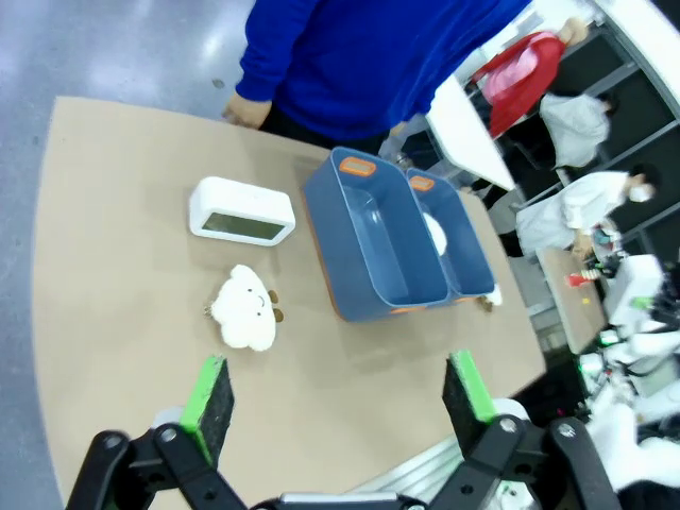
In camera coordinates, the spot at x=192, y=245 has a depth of 48 centimetres.
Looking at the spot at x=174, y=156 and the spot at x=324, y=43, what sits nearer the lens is the spot at x=174, y=156.
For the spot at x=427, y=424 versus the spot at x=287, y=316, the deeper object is the spot at x=427, y=424.
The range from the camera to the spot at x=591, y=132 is 211 centimetres.
